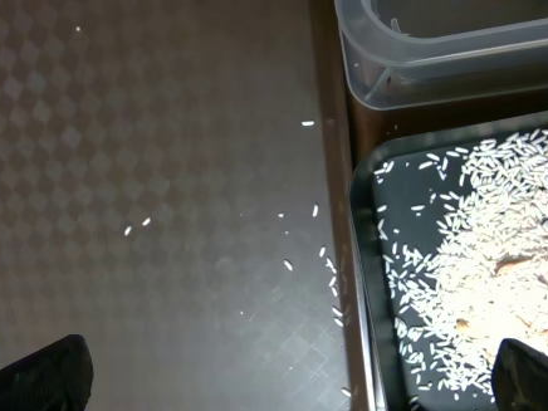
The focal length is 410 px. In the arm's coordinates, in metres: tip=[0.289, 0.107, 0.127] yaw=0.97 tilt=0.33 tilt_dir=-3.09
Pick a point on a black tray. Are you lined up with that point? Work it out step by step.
Black tray: pixel (404, 190)
Where the gripper would land: (338, 247)
Offset right in the image ~ 0.033 m
Offset up in the image ~ 0.033 m
Image right, in the arm's axes = (cos(yaw), sin(yaw)) = (cos(0.97), sin(0.97)) = (0.565, 0.825)
Image up, in the arm's axes = (-sin(yaw), cos(yaw)) = (-0.825, 0.565)
Move = offset right * image right + offset up * image up = 0.033 * (0.565, 0.825) + 0.033 * (-0.825, 0.565) = (-0.009, 0.046) m
Target = tip + move = (0.289, 0.107) + (-0.009, 0.046) = (0.280, 0.153) m
Distance to move = sqrt((-0.009)**2 + 0.046**2) = 0.047 m
Lined up (within 0.02 m)? 0.047 >= 0.02, so no
